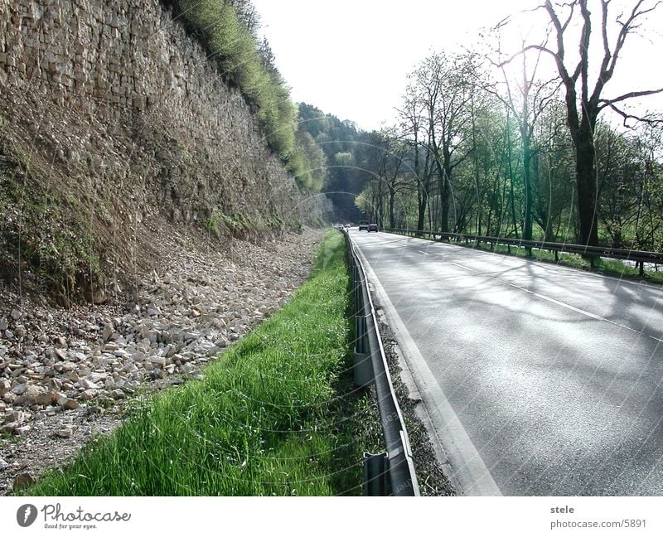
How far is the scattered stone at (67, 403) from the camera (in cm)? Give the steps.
Endpoints: (56, 399), (79, 406)
Physical size: about 24.4 cm
Size in pixels = sqrt((79 - 56)^2 + (406 - 399)^2) = 24 px
Focal length: about 470 px
Distance from the camera = focal length * physical size / size in pixels = 470 * 24.4 / 24 = 477.8 cm
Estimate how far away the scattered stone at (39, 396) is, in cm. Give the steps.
Endpoints: (25, 393), (50, 393)
Physical size: about 26.3 cm
Size in pixels = 50 - 25 = 25 px
Distance from the camera = focal length * physical size / size in pixels = 470 * 26.3 / 25 = 494.4 cm
